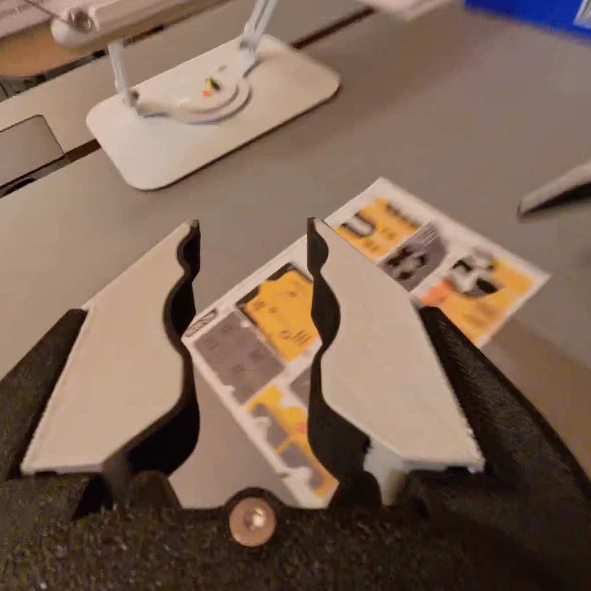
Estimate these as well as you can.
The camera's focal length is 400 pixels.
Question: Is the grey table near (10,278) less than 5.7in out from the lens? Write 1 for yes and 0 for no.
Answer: 0

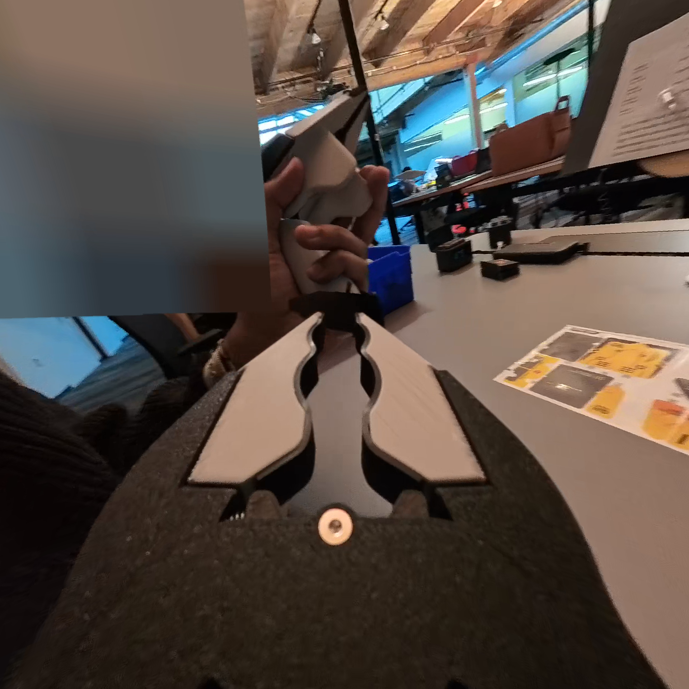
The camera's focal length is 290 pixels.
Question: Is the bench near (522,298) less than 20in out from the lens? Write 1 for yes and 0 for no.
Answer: 1

